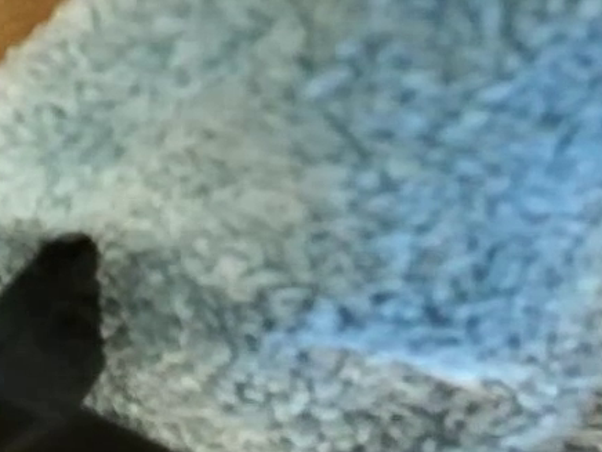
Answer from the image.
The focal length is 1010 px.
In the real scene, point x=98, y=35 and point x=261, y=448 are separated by 0.064 m, point to point.
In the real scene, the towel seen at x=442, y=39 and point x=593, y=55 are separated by 0.016 m, point to point.
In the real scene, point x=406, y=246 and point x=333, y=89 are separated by 0.023 m, point to point.
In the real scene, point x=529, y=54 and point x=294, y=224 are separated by 0.035 m, point to point.
